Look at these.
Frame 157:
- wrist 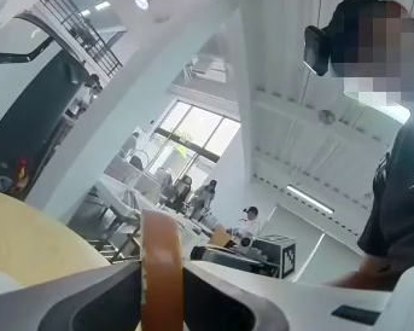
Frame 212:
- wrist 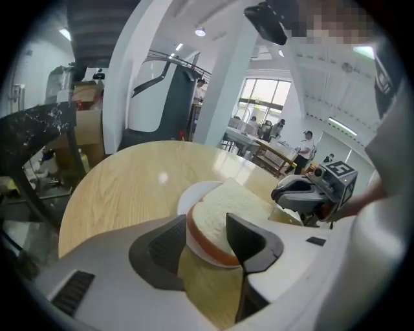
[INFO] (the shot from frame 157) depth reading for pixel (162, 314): 8 cm
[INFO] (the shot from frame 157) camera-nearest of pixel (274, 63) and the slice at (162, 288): the slice at (162, 288)
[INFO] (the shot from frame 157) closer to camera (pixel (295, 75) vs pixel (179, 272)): pixel (179, 272)
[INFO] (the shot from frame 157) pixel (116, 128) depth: 81 cm
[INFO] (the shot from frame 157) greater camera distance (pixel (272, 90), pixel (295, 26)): pixel (272, 90)
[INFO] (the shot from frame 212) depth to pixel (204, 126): 80 cm
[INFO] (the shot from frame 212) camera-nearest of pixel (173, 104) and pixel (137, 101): pixel (137, 101)
